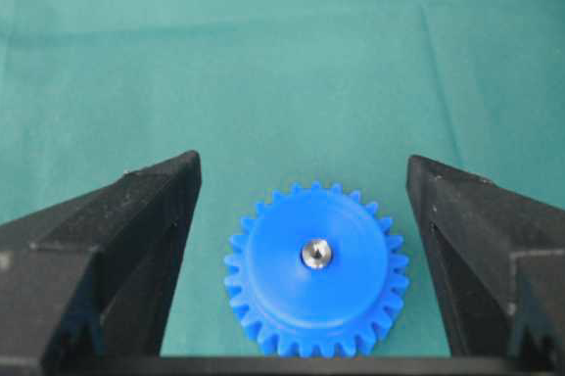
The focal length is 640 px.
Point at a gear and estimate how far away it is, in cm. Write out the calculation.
Position in the image: (316, 282)
Endpoints: (228, 269), (403, 269)
Span in the image = 403 − 228 = 175 px
Real span ≈ 7.6 cm
Depth = focal length × real span ÷ span in the image = 640 × 7.6 ÷ 175 = 27.8 cm
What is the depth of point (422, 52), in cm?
36.5
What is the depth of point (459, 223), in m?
0.124
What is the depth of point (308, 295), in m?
0.255
